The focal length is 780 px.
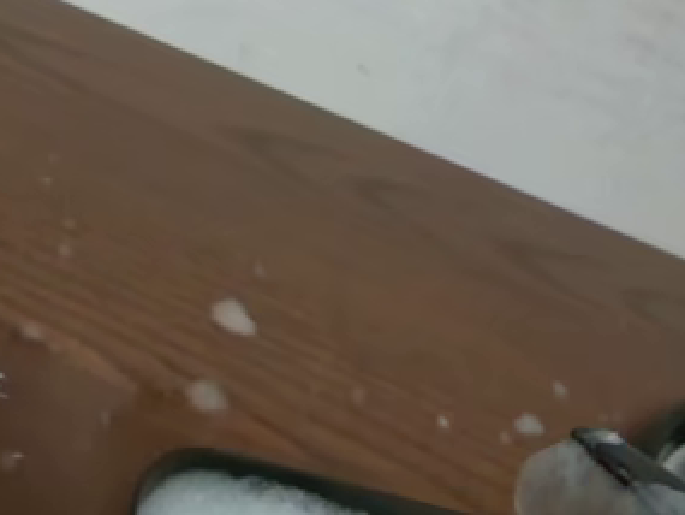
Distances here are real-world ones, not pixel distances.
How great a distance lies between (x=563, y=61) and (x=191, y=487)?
1.456 feet

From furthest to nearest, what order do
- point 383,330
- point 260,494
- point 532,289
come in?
point 532,289 → point 383,330 → point 260,494

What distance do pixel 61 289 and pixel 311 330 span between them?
123 mm

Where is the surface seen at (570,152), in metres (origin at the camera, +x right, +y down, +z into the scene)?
(0.174, -0.082, 0.623)

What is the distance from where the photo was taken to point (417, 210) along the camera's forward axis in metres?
0.539

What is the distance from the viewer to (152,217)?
406mm

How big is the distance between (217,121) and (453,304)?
0.197 metres

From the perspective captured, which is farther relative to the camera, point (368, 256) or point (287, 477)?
point (368, 256)

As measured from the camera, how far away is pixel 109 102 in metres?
0.480

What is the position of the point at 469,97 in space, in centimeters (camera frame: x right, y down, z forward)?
(9.4, -12.0, 59.3)

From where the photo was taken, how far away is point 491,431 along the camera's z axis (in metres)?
0.392

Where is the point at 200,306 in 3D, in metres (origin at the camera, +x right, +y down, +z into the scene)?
(-0.068, 0.023, 0.370)

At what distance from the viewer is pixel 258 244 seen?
43.0 centimetres

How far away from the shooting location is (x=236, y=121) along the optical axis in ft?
1.744

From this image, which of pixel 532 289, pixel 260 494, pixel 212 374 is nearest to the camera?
pixel 260 494

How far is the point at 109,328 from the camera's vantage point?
1.094ft

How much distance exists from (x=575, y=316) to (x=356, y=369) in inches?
7.63

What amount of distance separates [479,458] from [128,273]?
0.183m

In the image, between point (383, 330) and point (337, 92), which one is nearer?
point (383, 330)

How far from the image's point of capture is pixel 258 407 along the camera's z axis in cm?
33.7

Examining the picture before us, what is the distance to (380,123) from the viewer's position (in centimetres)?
60.5

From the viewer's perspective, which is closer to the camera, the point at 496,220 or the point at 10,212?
the point at 10,212

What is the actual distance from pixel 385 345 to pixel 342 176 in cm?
16.0
